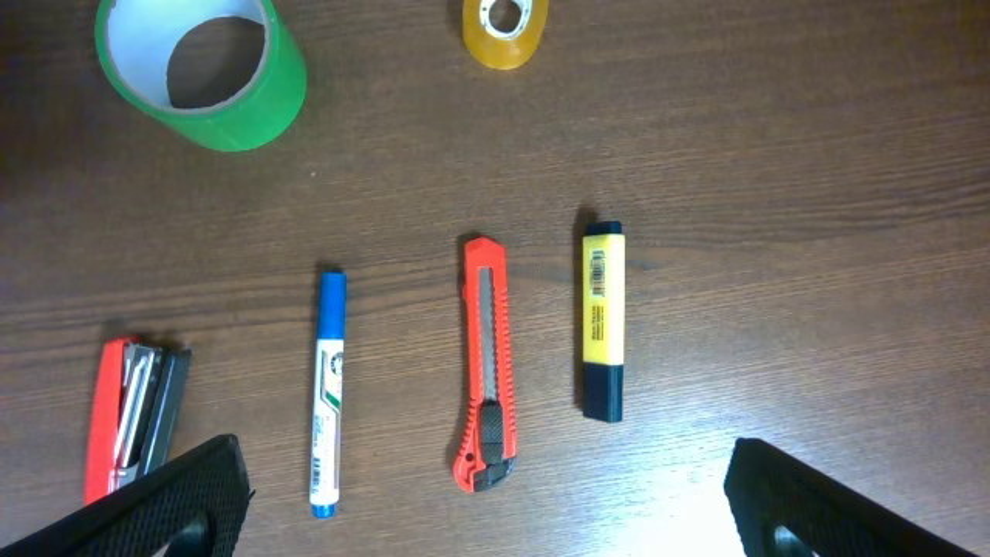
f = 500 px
Input: If a gripper meant to grasp the leftmost of the green-edged tape roll or the red box cutter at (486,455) in the image slipped onto the other one, which did it end up grasping?
Output: the red box cutter
Input: Seen from the camera, does reaching the green-edged tape roll from its right put the hand between the red box cutter and the green-edged tape roll?
Output: yes
